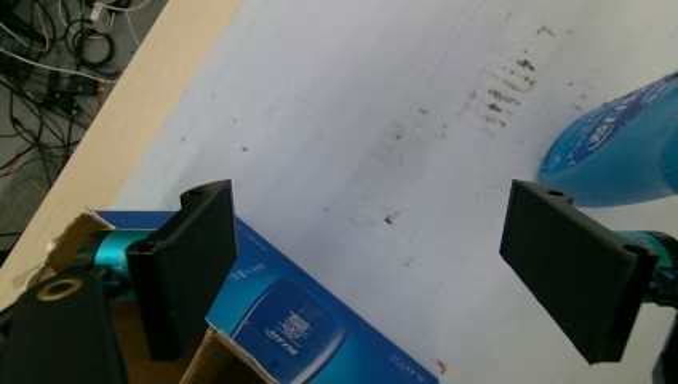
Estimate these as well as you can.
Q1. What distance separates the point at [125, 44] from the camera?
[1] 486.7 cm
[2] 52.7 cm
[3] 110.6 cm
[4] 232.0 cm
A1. [3]

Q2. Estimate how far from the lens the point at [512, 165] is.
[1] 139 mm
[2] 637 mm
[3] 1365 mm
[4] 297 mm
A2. [4]

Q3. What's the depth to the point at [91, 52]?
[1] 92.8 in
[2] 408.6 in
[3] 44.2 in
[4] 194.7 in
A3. [3]

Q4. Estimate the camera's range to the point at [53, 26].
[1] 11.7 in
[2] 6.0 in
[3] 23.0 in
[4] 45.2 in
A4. [4]

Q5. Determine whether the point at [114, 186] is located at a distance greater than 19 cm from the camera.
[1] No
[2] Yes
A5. [2]

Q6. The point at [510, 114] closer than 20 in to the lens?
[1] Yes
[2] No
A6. [1]

